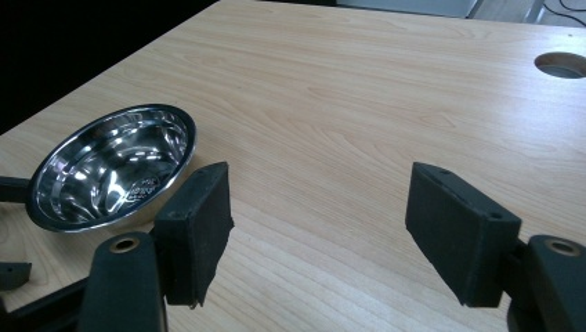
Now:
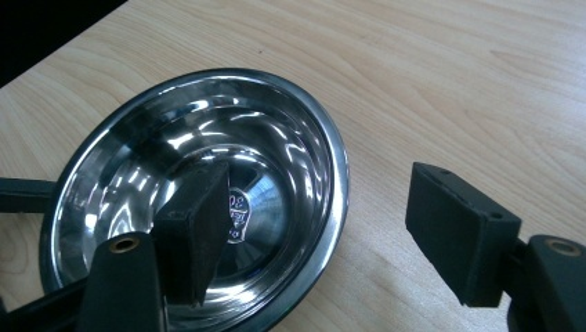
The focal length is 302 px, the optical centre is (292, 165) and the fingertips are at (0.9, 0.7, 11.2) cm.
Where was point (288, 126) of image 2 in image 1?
[180, 135]
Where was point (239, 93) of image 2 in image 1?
[156, 118]
